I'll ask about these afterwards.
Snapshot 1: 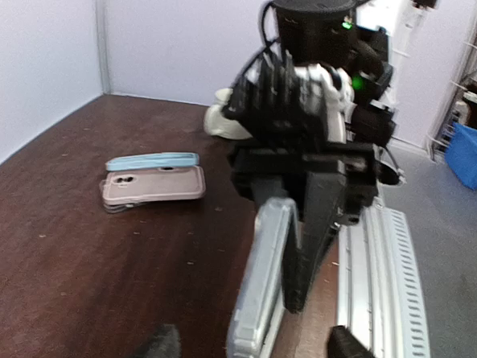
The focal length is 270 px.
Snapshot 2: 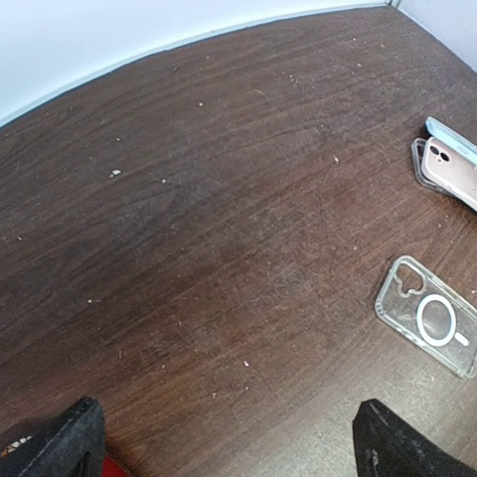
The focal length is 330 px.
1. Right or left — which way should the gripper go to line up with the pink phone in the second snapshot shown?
right
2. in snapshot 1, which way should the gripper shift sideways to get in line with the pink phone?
left
